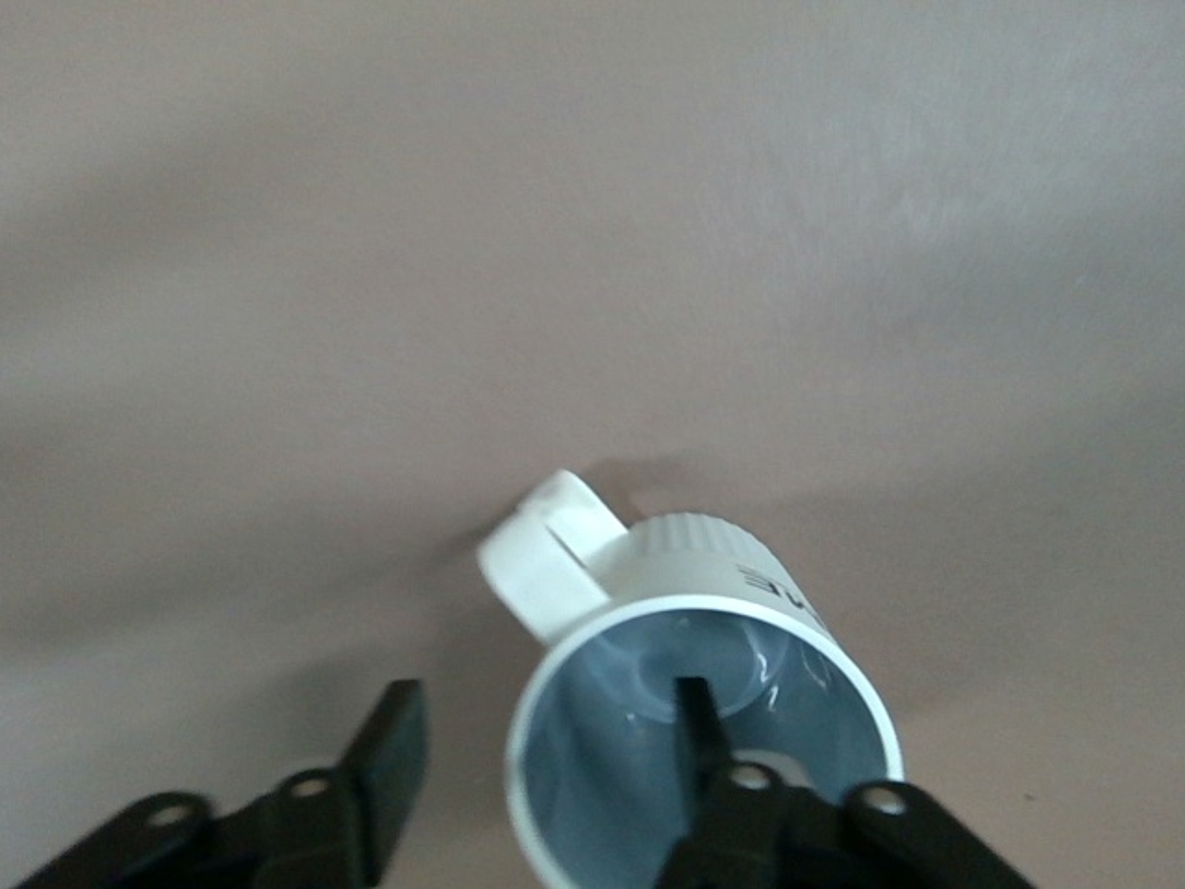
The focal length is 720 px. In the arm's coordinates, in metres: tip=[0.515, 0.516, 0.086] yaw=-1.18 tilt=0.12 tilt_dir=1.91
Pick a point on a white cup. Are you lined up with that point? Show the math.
White cup: at (673, 597)
Where the gripper would land: (549, 708)
Gap right in the picture ≈ 0.028 m
Gap up in the picture ≈ 0.028 m
Picture right, in the arm's axes = (cos(yaw), sin(yaw)) = (cos(-1.18), sin(-1.18)) = (0.381, -0.925)
Picture up, in the arm's axes = (-sin(yaw), cos(yaw)) = (0.925, 0.381)
Move = gap right · picture right + gap up · picture up = 0.028 · (0.381, -0.925) + 0.028 · (0.925, 0.381) = (0.037, -0.015) m
Goal = tip + move = (0.515, 0.516) + (0.037, -0.015) = (0.552, 0.501) m
Length of the move = √(0.037² + (-0.015)²) = 0.040 m
Lined up (within 0.02 m)? 0.040 ≥ 0.02, so no
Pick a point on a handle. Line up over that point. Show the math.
Handle: at (532, 560)
Where the gripper would land: (549, 708)
Gap right in the picture ≈ -0.006 m
Gap up in the picture ≈ 0.031 m
Picture right, in the arm's axes = (cos(yaw), sin(yaw)) = (cos(-1.18), sin(-1.18)) = (0.381, -0.925)
Picture up, in the arm's axes = (-sin(yaw), cos(yaw)) = (0.925, 0.381)
Move = gap right · picture right + gap up · picture up = -0.006 · (0.381, -0.925) + 0.031 · (0.925, 0.381) = (0.026, 0.017) m
Goal = tip + move = (0.515, 0.516) + (0.026, 0.017) = (0.541, 0.533) m
Length of the move = √(0.026² + 0.017²) = 0.031 m
Lined up to begin with (within 0.02 m)? 0.031 ≥ 0.02, so no
